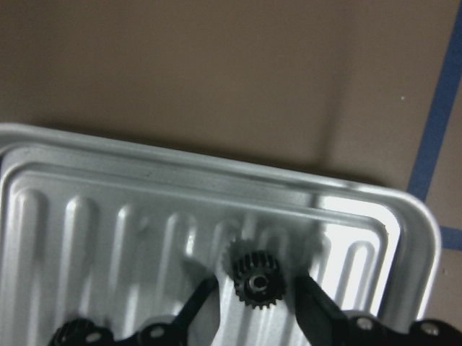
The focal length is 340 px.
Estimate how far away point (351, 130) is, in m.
0.142
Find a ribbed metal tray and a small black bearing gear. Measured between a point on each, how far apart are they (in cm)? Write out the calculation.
Ribbed metal tray: pixel (114, 225), depth ~ 13.8 cm
Small black bearing gear: pixel (258, 280), depth ~ 14.0 cm
Gap across the image ~ 6.4 cm
Depth gap = 14.0 - 13.8 = 0.2 cm
Distance = sqrt(gap across the image**2 + depth gap**2) = sqrt(6.4**2 + 0.2**2) = 6.4 cm
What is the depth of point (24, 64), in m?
0.127
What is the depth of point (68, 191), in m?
0.134
